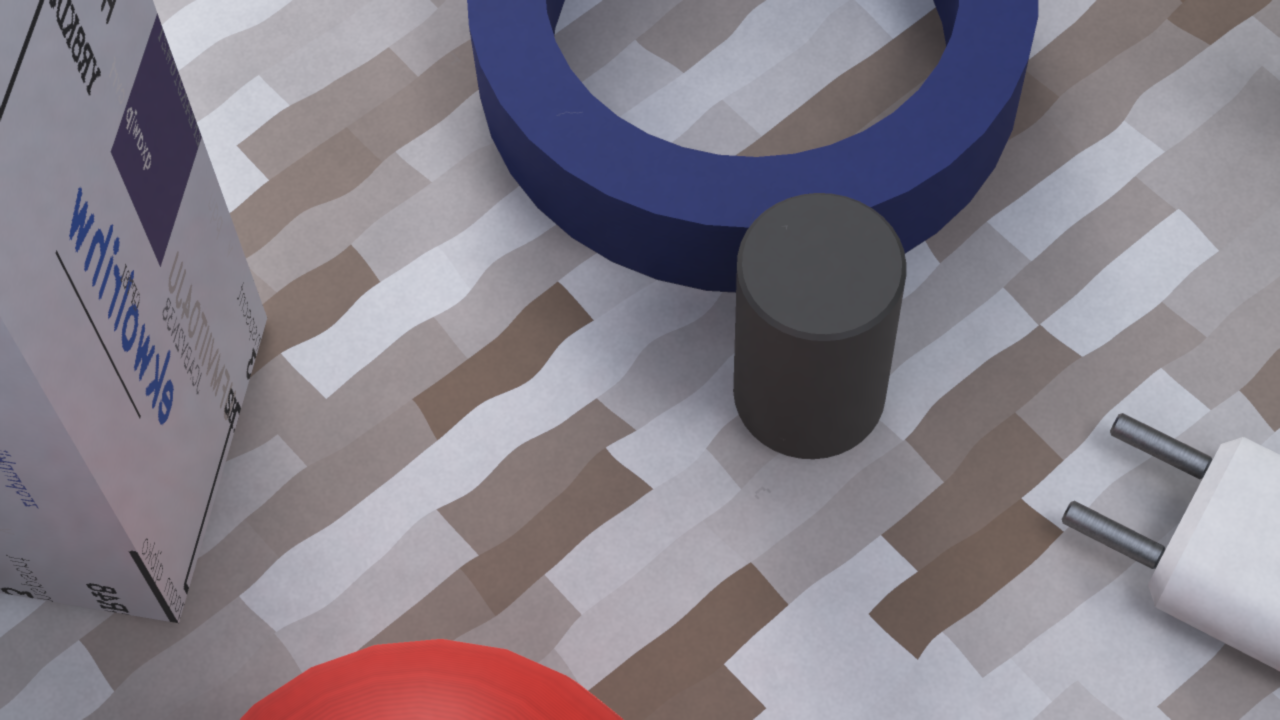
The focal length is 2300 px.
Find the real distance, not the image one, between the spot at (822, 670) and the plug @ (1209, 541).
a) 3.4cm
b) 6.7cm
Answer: b)
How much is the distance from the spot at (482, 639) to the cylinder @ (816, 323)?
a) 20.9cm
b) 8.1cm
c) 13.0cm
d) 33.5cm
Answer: b)
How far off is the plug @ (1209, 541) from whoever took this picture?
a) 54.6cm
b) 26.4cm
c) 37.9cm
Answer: c)
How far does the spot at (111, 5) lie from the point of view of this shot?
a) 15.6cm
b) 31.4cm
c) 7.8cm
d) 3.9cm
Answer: b)
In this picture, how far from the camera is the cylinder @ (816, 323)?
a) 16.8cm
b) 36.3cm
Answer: b)
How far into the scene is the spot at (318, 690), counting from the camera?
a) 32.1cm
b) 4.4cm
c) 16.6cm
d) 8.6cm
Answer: a)
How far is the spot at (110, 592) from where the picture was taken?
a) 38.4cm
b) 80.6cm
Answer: a)
